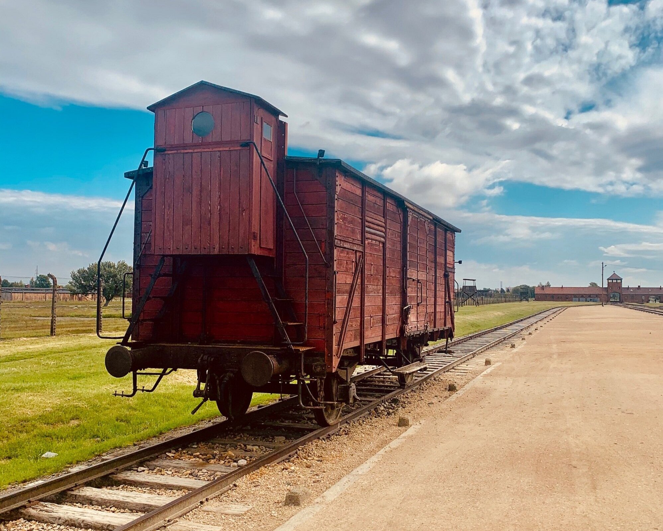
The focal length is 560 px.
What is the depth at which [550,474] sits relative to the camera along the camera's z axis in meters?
6.23

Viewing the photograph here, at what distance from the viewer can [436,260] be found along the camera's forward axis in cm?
1312

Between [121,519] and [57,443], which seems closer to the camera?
[121,519]

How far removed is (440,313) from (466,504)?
875cm

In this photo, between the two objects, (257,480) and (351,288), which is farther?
(351,288)

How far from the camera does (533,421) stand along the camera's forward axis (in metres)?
8.83

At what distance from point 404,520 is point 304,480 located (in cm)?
148

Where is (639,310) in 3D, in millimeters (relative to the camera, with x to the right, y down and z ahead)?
(37756, 5475, 68375)

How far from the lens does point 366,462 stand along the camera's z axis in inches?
260

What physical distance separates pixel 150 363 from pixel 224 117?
332 centimetres

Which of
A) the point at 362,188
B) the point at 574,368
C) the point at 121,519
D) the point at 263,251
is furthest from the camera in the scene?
the point at 574,368

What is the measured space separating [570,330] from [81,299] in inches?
2115

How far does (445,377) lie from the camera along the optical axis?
13.4 metres

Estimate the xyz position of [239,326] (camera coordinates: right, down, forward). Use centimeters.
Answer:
(-124, 81, 750)

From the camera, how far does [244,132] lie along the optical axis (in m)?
6.95

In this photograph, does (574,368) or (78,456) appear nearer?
(78,456)

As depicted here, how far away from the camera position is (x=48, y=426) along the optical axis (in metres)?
8.15

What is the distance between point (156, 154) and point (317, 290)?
275cm

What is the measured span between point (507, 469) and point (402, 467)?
1189 mm

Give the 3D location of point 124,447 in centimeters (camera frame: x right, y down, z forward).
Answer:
(-278, 244, 747)

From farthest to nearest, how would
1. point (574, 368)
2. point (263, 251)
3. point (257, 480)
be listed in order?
point (574, 368) → point (263, 251) → point (257, 480)

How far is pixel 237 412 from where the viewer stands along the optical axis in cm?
823

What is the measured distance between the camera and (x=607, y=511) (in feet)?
16.8
